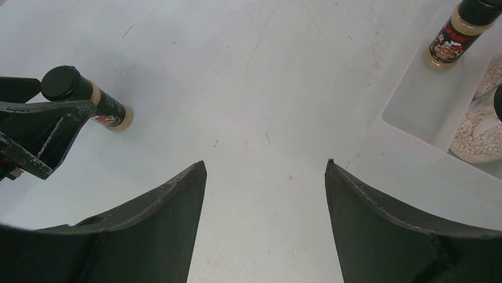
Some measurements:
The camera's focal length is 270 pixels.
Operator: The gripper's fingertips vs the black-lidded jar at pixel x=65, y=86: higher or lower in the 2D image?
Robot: lower
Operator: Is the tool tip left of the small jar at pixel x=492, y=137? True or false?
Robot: true
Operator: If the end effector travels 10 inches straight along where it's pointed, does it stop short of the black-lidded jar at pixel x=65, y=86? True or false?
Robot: false
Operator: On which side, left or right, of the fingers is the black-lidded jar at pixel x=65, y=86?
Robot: left
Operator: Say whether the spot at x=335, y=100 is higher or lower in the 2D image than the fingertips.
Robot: higher
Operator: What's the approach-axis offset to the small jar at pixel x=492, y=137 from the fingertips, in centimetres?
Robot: 7.9 centimetres
